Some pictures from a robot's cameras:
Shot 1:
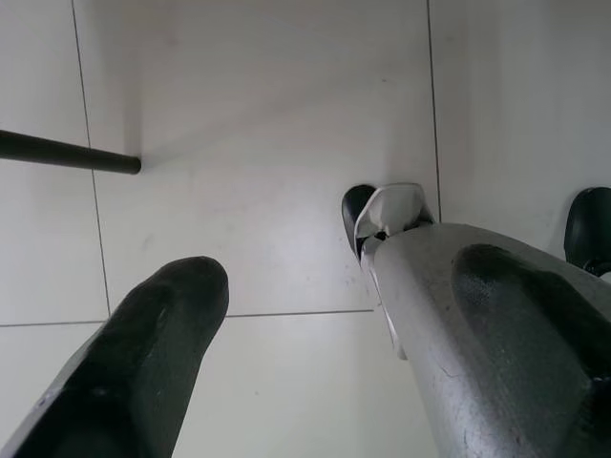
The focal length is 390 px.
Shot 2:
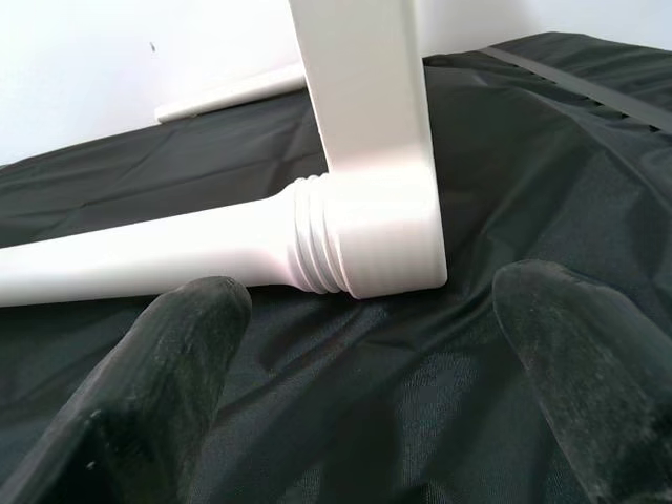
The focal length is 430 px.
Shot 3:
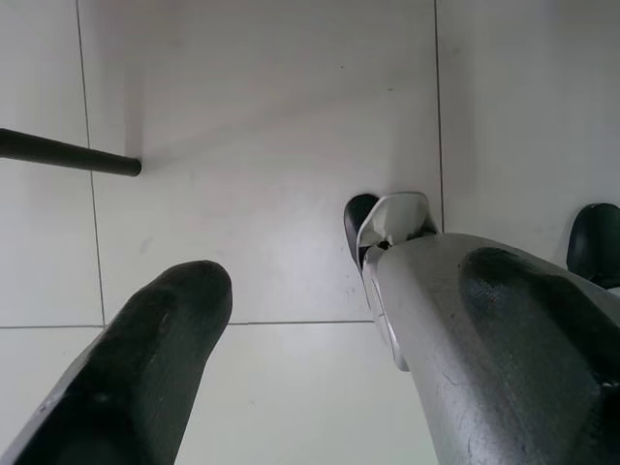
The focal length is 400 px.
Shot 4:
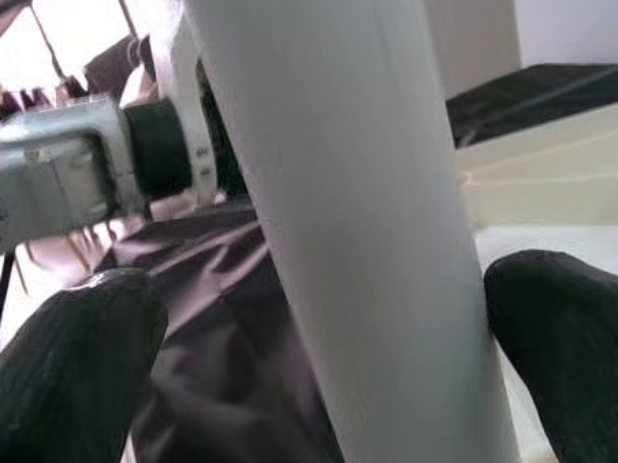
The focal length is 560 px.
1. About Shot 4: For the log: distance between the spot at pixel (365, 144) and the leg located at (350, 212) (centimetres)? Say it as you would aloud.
one centimetre
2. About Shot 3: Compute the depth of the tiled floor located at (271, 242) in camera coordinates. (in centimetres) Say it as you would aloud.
sixty-two centimetres
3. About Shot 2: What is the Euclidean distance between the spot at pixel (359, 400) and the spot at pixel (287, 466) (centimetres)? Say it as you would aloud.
three centimetres
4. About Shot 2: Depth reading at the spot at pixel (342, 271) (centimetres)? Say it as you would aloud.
sixteen centimetres
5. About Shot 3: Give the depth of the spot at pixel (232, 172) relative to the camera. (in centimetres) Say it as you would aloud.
sixty-one centimetres
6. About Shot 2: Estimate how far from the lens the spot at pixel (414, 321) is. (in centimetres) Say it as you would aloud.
seventeen centimetres
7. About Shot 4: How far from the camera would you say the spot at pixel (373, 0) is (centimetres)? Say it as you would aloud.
seven centimetres
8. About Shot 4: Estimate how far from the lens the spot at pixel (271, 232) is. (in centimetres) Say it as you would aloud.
nine centimetres
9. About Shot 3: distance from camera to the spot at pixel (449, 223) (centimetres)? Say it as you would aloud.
fifty-eight centimetres
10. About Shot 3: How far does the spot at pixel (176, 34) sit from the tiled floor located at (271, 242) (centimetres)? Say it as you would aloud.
thirty-five centimetres
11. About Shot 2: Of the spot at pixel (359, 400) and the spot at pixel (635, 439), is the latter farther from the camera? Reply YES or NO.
NO
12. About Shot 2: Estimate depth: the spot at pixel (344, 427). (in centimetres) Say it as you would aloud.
fourteen centimetres
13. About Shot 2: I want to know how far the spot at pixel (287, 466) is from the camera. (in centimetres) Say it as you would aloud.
thirteen centimetres
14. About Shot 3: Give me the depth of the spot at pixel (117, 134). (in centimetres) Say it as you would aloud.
sixty-two centimetres
